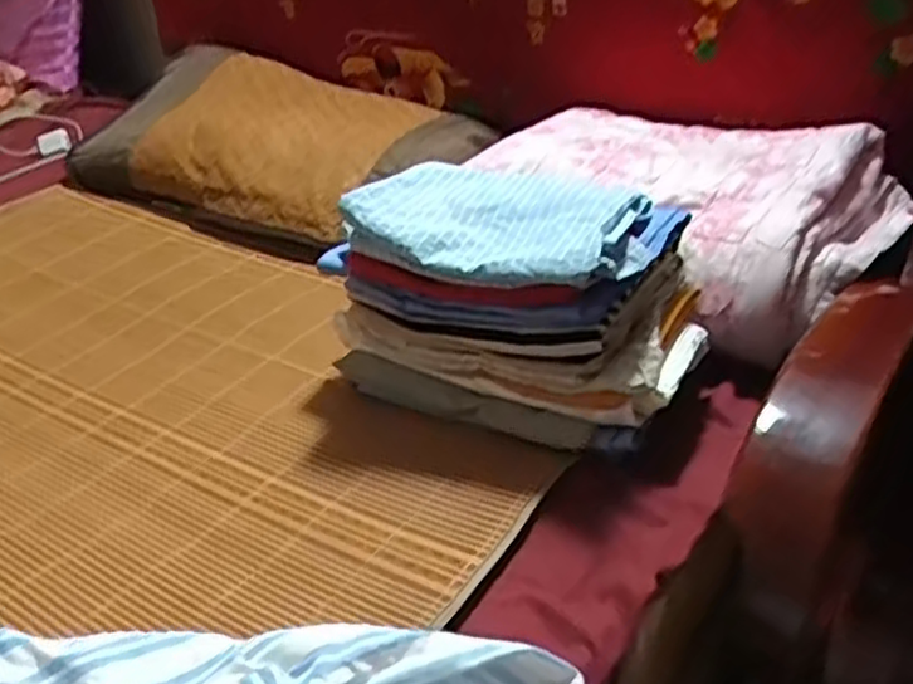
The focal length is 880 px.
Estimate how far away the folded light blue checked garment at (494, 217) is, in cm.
77.6
